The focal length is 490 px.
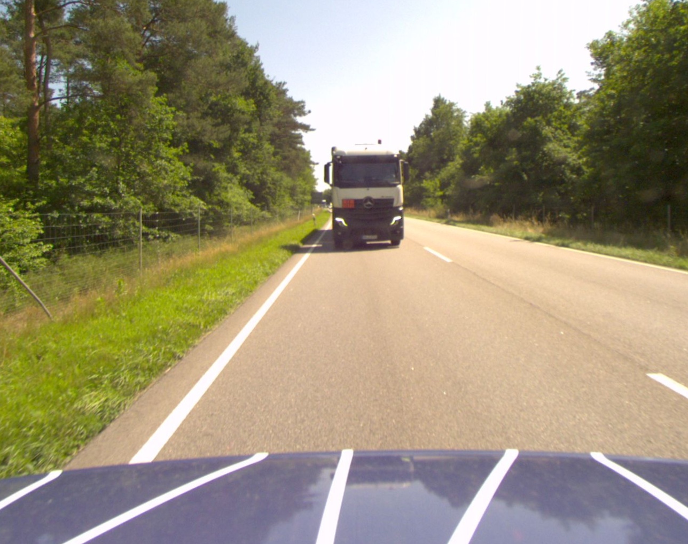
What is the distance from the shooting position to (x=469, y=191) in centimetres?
4604

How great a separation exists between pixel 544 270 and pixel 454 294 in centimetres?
346

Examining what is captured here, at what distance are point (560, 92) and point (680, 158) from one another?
52.3 feet

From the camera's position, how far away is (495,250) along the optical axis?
15803 mm

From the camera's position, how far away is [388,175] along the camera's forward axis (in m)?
18.8

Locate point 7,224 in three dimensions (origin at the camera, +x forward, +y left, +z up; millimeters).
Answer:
(13807, 9549, 1368)

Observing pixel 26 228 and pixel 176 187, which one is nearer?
pixel 26 228

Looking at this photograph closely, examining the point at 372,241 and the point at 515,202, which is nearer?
the point at 372,241

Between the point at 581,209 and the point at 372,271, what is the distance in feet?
70.1

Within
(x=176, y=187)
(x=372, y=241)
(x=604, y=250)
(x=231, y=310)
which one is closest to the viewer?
(x=231, y=310)

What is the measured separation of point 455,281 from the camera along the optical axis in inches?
395

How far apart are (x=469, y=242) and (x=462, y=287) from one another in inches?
392

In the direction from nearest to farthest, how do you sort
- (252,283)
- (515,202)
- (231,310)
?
1. (231,310)
2. (252,283)
3. (515,202)

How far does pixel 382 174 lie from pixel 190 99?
41.7 feet

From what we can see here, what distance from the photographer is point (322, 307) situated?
8.11 metres

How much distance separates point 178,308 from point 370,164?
11320mm

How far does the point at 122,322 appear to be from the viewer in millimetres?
7174

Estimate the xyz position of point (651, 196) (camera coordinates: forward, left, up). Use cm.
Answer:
(2245, -1444, 354)

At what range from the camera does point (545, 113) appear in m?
32.1

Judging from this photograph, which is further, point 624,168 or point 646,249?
point 624,168

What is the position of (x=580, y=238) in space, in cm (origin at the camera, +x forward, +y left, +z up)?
(1892, -922, 134)

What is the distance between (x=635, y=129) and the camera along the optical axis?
63.3ft

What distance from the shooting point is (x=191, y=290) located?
9.76 metres
